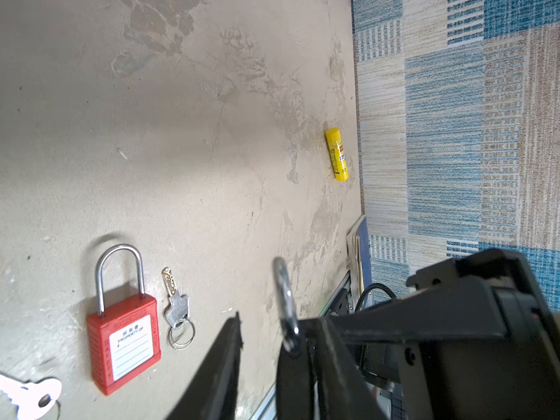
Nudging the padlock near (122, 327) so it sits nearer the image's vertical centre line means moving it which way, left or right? Right.
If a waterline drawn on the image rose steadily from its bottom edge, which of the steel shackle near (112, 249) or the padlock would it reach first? The padlock.
